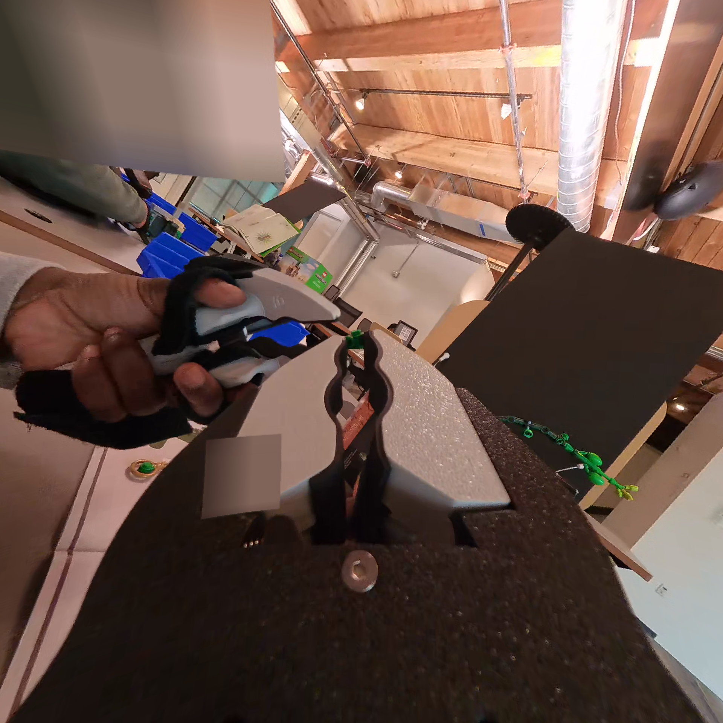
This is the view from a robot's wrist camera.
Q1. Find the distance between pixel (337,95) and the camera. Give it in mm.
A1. In this image, the depth of pixel (337,95) is roughly 4347 mm.

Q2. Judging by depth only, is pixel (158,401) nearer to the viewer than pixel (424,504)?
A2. no

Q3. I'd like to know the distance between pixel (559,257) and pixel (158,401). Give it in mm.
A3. The Euclidean distance from pixel (559,257) to pixel (158,401) measures 669 mm.

